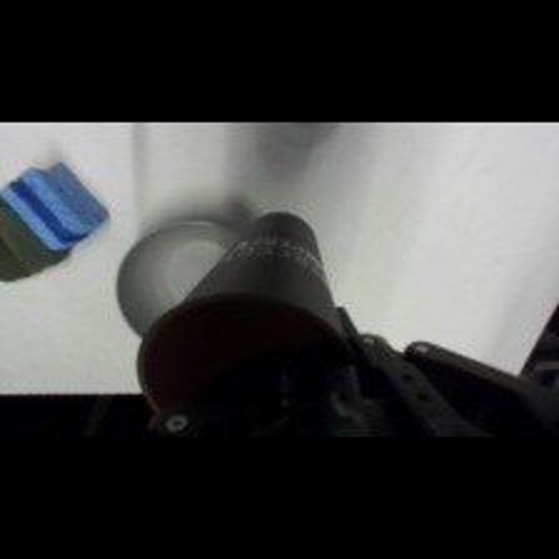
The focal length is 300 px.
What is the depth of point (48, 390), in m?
0.447
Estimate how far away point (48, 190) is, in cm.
28.4
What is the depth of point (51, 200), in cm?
28.6
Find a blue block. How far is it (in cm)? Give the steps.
Pixel: (53, 203)
Opposite edges: (31, 225), (79, 182)
Size in the image = sqrt((79 - 31)^2 + (225 - 182)^2) = 64 px
Real size: about 6.7 cm
Distance = focal length * real size / size in the image = 300 * 6.7 / 64 = 31.4 cm
